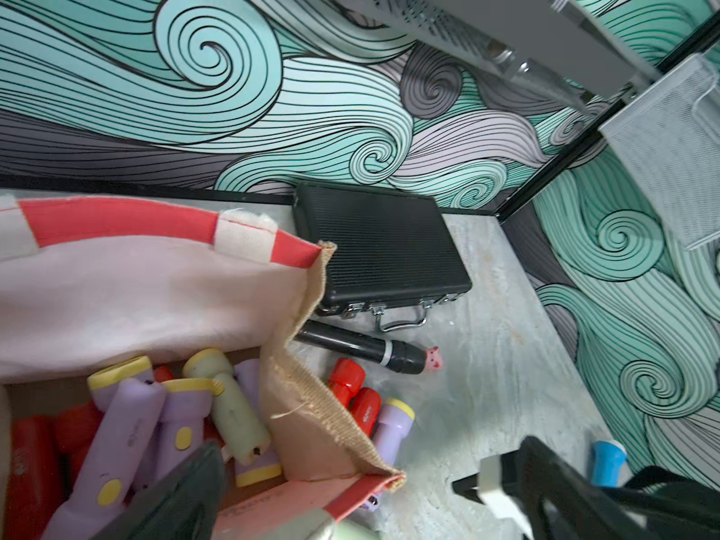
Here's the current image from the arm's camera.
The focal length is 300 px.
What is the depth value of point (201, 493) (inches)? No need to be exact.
I'd estimate 3in.
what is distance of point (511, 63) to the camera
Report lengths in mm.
That's 288mm.
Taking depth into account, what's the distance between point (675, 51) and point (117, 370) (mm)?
Somewhere around 949mm.
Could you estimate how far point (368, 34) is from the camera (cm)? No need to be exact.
Depth: 39cm.
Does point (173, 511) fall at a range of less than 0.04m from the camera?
no
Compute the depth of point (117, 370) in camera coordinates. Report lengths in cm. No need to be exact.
It's about 27cm away.
